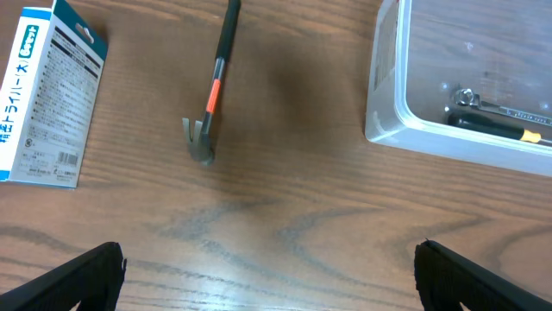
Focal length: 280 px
Against the box at 50,83, is the black-and-yellow screwdriver at 470,121 positioned right or left in this shot? Format: JSON
Answer:
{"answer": "right"}
Quick question: up or down in the image to get the gripper closer to the box at 50,83? Format: JSON
Answer:
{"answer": "up"}
Moving the gripper 20 centimetres ahead, are its fingertips left short of the box at 50,83? Format: JSON
Answer:
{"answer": false}
